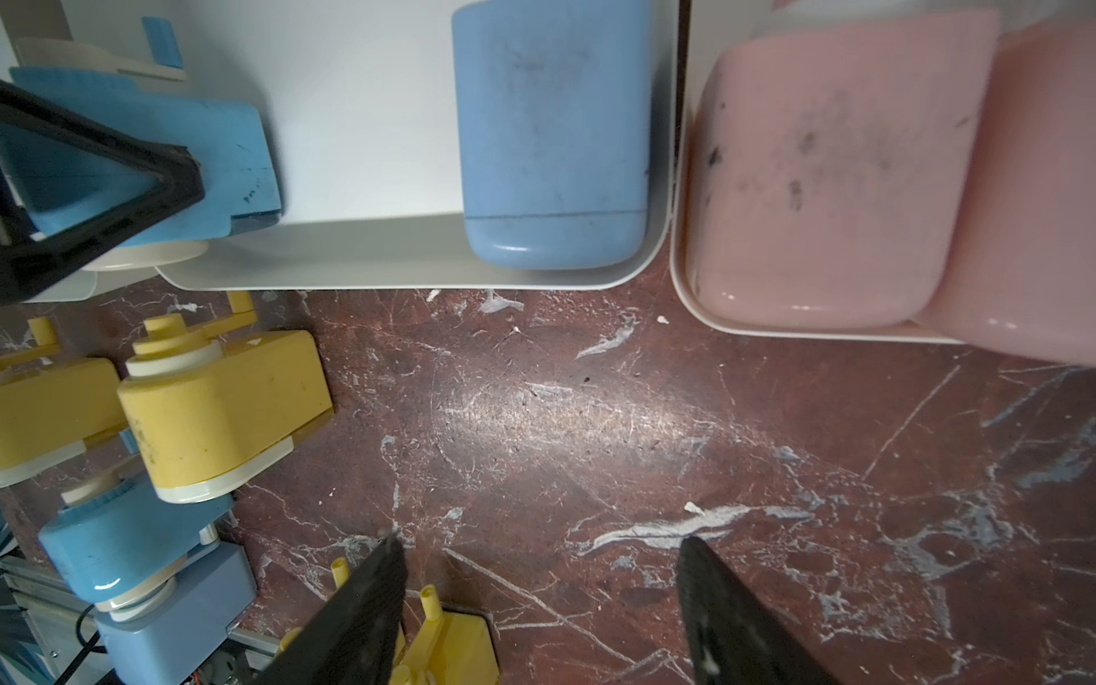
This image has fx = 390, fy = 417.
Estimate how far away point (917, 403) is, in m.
0.17
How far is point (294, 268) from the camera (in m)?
0.20
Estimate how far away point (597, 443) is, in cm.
21.5
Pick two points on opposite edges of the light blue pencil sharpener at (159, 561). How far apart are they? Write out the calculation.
Actual span: about 15.8 cm
Opposite edges: (108, 471), (212, 652)
Span in pixels = sqrt((212 - 108)^2 + (652 - 471)^2) = 209 px
